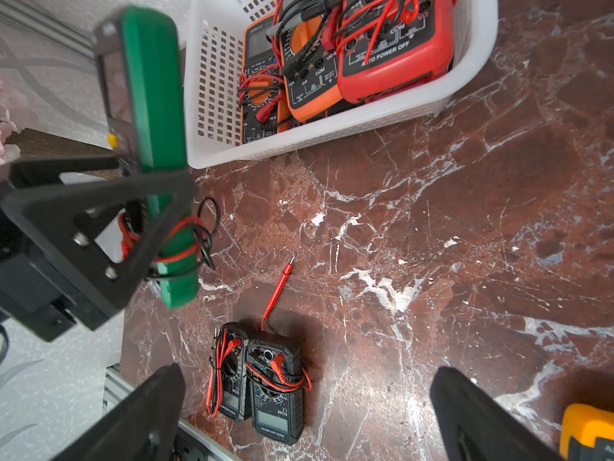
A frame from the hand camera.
| end effector lateral offset to the red-and-black multimeter at pixel (412, 52) | right: 74 mm |
| end effector lateral offset to the yellow-and-grey multimeter at pixel (601, 435) | right: 194 mm |
| end effector lateral offset to the orange multimeter at pixel (260, 60) | left: 66 mm |
| Wrist image vertical direction from the gripper axis for the yellow-and-grey multimeter at pixel (601, 435) | down |
| fingers to the yellow-and-grey multimeter at pixel (601, 435) forward along the gripper's axis | 38 mm |
